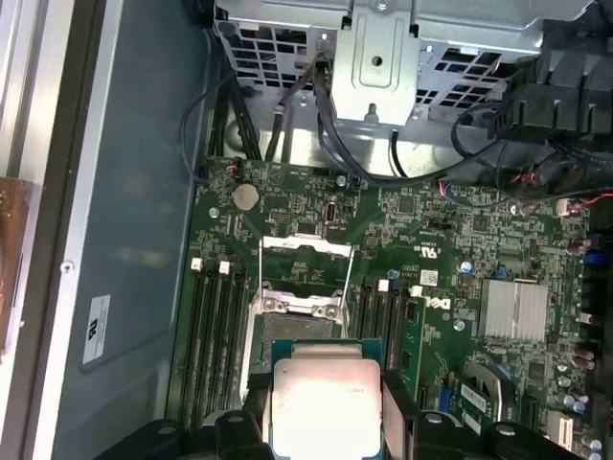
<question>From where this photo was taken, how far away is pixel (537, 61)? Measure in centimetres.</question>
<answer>22.2</answer>
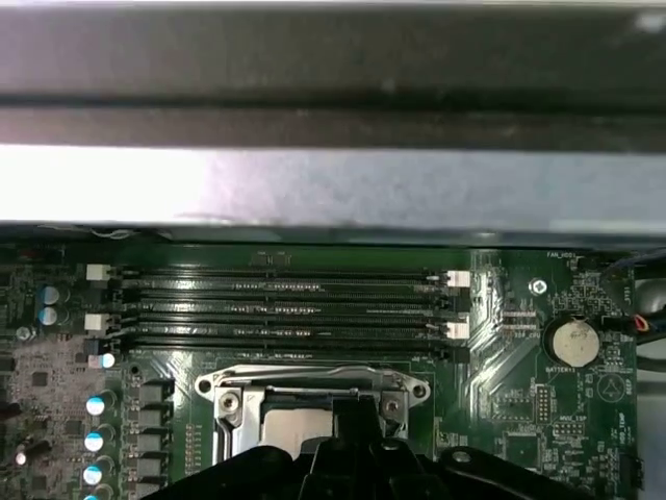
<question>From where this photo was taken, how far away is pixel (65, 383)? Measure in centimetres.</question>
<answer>18.2</answer>
